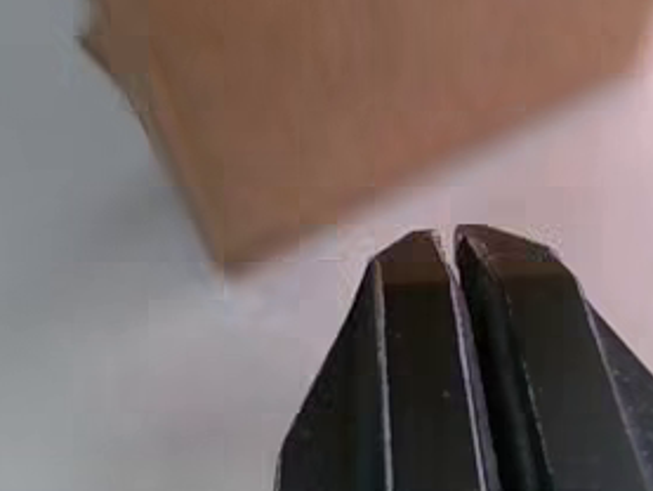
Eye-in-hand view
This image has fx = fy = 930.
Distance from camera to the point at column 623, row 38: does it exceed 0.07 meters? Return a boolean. True
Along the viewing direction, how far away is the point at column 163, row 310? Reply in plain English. The distance from the camera to the point at column 163, row 310 is 0.128 meters.
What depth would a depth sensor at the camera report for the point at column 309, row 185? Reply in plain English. The point at column 309, row 185 is at a depth of 0.117 meters.
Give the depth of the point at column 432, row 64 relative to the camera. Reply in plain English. From where the picture was taken, the point at column 432, row 64 is about 0.107 meters away.
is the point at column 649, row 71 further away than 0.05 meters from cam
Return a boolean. True
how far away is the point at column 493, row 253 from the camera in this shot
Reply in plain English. The photo places the point at column 493, row 253 at a depth of 0.088 meters.
